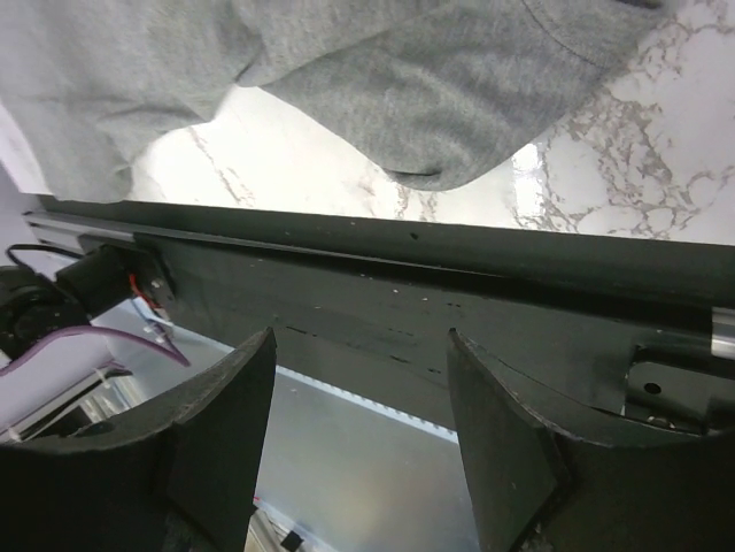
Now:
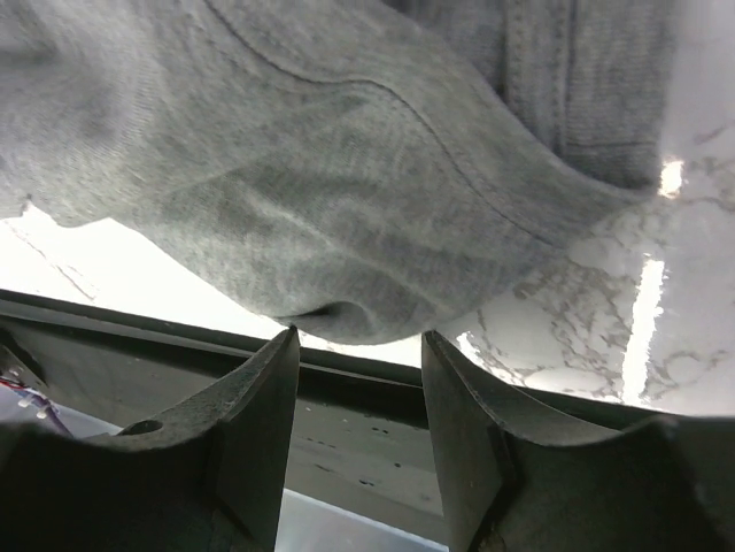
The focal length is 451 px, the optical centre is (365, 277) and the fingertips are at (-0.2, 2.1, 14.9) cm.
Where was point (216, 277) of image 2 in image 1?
[357, 132]
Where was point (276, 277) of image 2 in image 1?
[399, 132]
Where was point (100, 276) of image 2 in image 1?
[252, 176]
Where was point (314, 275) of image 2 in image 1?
[426, 126]
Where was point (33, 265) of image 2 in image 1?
[202, 172]
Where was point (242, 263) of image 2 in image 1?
[378, 119]
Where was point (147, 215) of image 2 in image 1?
[317, 86]
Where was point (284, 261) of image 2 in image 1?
[407, 118]
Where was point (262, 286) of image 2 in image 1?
[388, 140]
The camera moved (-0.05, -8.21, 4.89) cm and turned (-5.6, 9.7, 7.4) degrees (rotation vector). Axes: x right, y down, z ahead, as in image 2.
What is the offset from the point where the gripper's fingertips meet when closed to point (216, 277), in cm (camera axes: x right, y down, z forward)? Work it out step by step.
Match in image 1: (357, 132)
Lens distortion: small
With the camera's turn undone = (357, 132) rotated by (5.6, -9.7, -7.4) degrees = (255, 85)
Shift in y = 85 - 277 = -192 px
Pixels from centre = 85 - 277 = -192 px
Depth = (focal length * move down - pixels from centre * move ahead) / shift = (451 * (-8.21) - (-192) * 4.89) / (-192) = (-3702.71 - (-938.88)) / (-192) = -2763.83 / (-192) = 14.4 cm
Right of the camera = (x - centre x) * depth / focal length = (216 - 365) * 14.4 / 451 = -4.8 cm
Down from the camera = (y - centre y) * depth / focal length = (277 - 277) * 14.4 / 451 = 0.0 cm
Offset = (right, down, depth) - fingertips = (-4.8, 0.0, 14.4) - (-0.2, 2.1, 14.9) = (-4.6, -2.1, -0.5) cm
Is that point where the fingertips would close? maybe
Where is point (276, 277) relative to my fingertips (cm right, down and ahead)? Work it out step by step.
Match in image 1: (399, 132)
Lens distortion: small
With the camera's turn undone = (399, 132) rotated by (5.6, -9.7, -7.4) degrees = (300, 82)
Shift in y = 82 - 277 = -195 px
Pixels from centre = 82 - 277 = -195 px
Depth = (focal length * move down - pixels from centre * move ahead) / shift = (451 * (-8.21) - (-195) * 4.89) / (-195) = (-3702.71 - (-953.55)) / (-195) = -2749.16 / (-195) = 14.1 cm
Right of the camera = (x - centre x) * depth / focal length = (276 - 365) * 14.1 / 451 = -2.8 cm
Down from the camera = (y - centre y) * depth / focal length = (277 - 277) * 14.1 / 451 = 0.0 cm
Offset = (right, down, depth) - fingertips = (-2.8, 0.0, 14.1) - (-0.2, 2.1, 14.9) = (-2.6, -2.1, -0.8) cm
Is that point where the fingertips would close? no
